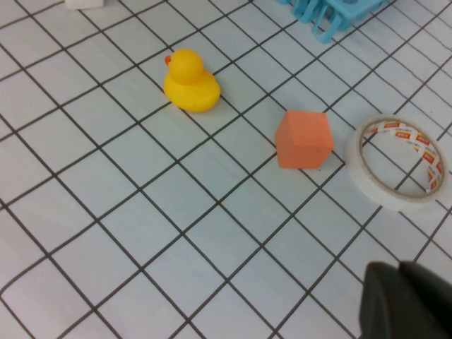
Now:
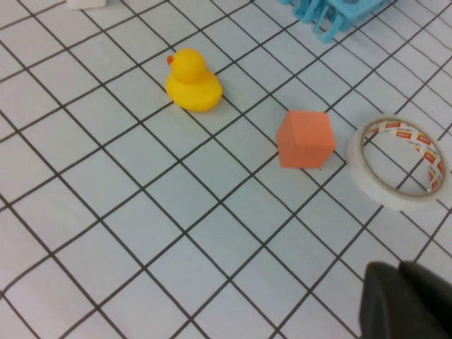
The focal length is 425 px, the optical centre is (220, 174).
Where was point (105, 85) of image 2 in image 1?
[103, 85]
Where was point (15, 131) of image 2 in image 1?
[12, 132]
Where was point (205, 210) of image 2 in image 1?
[202, 210]
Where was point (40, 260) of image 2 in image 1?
[37, 262]
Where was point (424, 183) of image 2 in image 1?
[423, 183]
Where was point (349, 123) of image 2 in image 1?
[348, 123]
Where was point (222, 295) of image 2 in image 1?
[219, 296]
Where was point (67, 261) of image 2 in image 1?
[63, 262]
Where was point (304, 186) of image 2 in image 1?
[303, 187]
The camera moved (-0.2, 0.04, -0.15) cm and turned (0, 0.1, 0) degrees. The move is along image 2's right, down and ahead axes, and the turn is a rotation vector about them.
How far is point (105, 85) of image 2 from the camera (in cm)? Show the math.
In image 1: (103, 85)
Lens distortion: small
Without the rotation = (103, 85) rotated by (0, -0.1, 0) degrees = (102, 85)
Shift in x = 102 - 105 = -3 px, too small to triangulate
Depth ≈ 37.7 cm
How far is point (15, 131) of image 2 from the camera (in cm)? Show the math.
In image 1: (12, 132)
Lens distortion: small
Without the rotation = (12, 132) rotated by (0, -0.1, 0) degrees = (11, 132)
Shift in x = 11 - 15 = -4 px, too small to triangulate
Depth ≈ 33.7 cm
